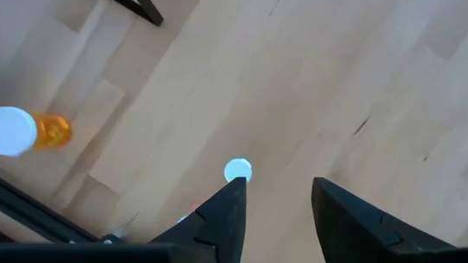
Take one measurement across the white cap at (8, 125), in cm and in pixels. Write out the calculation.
Real size: about 4.5 cm
Edges: (8, 107), (8, 155)
Apparent size = 155 - 107 = 48 px
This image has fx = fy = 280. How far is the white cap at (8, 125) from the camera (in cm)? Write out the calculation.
Distance from the camera = focal length * real size / apparent size = 280 * 4.5 / 48 = 26.2 cm
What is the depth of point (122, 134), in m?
0.323
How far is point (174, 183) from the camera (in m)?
0.330
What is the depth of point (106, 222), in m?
0.330
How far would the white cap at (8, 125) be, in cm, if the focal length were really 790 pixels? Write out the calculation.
Distance from the camera = focal length * real size / apparent size = 790 * 4.5 / 48 = 74.1 cm
